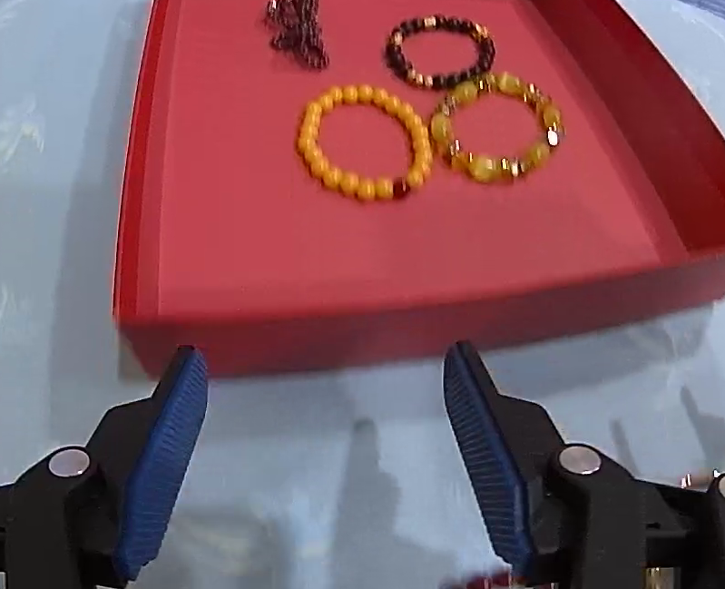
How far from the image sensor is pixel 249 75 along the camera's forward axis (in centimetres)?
25.0

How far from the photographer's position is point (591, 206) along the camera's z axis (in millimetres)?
237

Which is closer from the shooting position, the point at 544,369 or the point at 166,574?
the point at 166,574

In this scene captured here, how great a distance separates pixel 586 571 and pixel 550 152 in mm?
218

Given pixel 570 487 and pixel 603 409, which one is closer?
pixel 570 487

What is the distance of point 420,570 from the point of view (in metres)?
0.159

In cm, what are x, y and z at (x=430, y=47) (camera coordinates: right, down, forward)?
(3.9, -13.2, 27.9)

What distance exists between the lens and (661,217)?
0.787ft

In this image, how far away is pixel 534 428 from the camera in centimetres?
9.3

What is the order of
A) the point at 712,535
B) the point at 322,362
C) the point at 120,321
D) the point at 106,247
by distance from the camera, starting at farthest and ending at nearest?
the point at 106,247
the point at 322,362
the point at 120,321
the point at 712,535

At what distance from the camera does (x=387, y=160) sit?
0.234m

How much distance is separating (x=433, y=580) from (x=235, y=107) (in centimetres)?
20.8

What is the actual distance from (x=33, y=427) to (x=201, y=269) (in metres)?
0.083

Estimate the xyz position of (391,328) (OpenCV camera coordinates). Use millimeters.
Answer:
(8, 10, 157)

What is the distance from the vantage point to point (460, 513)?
169mm

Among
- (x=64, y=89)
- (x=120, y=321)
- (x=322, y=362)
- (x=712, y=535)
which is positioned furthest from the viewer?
(x=64, y=89)

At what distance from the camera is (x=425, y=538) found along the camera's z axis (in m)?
0.164

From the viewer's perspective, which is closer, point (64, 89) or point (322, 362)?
point (322, 362)

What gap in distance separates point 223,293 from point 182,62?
133 millimetres

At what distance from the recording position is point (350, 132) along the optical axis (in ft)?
0.783

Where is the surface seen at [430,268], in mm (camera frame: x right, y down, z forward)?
(26, -10, 210)

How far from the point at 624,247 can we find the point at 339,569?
0.571 ft

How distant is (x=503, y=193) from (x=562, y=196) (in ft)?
0.097
